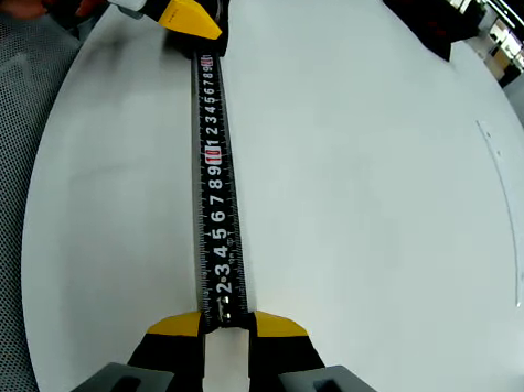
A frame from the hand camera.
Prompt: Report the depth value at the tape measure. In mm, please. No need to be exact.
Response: About 109 mm from the camera.

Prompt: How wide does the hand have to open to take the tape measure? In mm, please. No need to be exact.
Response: It's about 21 mm across.

